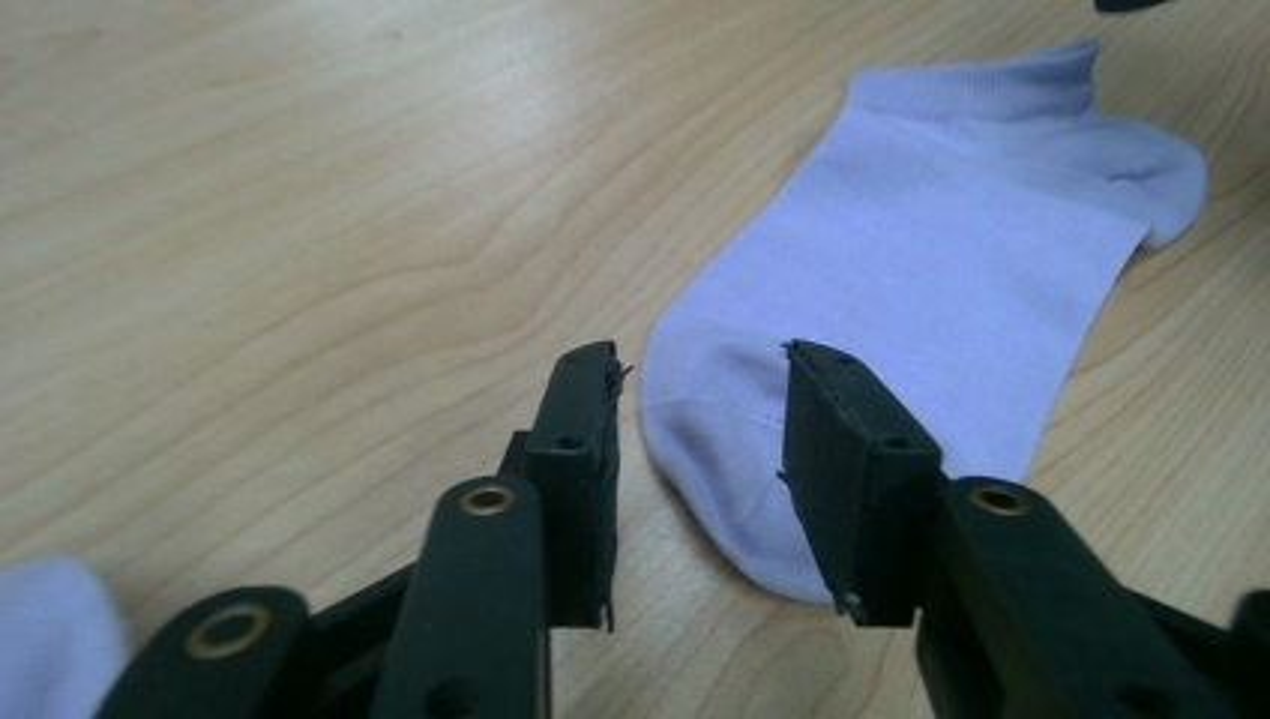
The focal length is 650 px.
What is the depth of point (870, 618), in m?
0.078
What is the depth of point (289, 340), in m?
0.149
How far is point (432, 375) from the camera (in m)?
0.145
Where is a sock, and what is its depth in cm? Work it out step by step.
Pixel: (942, 244)
Opposite edges: (780, 194), (1047, 412)
Size in pixels = √((1047 − 780)² + (412 − 194)²) = 345 px
Real size ≈ 8.2 cm
Depth = focal length × real size ÷ size in pixels = 650 × 8.2 ÷ 345 = 15.4 cm
